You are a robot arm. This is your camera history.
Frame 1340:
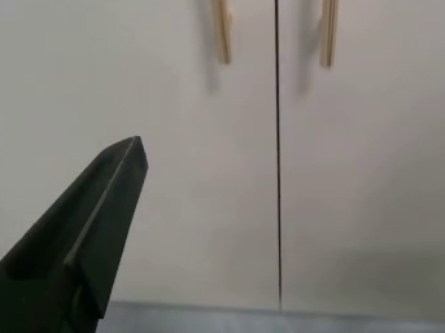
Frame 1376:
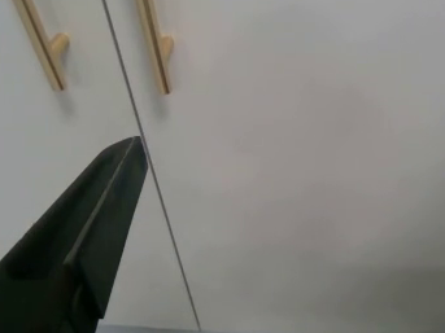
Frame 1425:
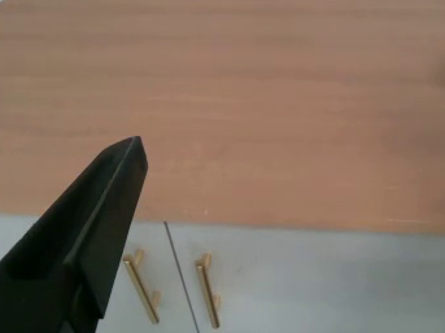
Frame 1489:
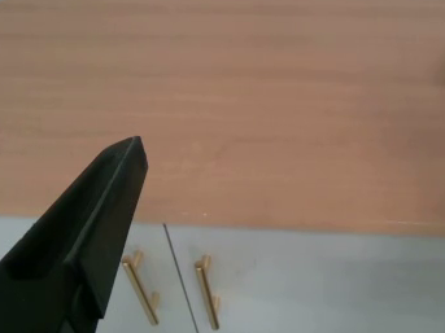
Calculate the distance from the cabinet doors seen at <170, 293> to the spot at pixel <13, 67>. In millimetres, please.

391

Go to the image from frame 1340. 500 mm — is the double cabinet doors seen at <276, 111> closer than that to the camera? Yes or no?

Yes.

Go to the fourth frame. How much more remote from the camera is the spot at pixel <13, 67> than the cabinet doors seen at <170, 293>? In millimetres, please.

111

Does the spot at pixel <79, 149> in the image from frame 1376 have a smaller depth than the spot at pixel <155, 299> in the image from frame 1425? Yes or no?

Yes.

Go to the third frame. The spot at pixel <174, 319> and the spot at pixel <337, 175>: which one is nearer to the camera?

spot at pixel <337, 175>

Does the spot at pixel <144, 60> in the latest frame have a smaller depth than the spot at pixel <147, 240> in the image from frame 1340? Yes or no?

No.

